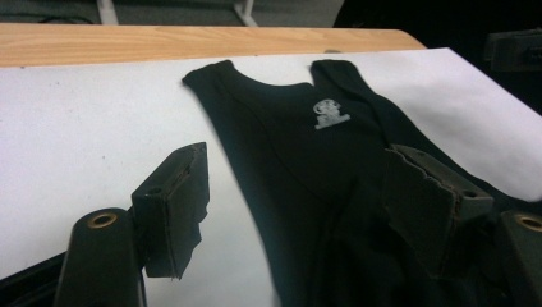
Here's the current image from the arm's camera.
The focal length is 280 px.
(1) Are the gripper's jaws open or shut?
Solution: The gripper's jaws are open.
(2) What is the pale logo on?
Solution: The pale logo is on the black sleeveless garment.
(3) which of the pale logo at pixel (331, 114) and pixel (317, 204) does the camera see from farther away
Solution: the pale logo at pixel (331, 114)
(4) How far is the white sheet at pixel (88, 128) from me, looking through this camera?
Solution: 7.4 in
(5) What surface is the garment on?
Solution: A white-covered table
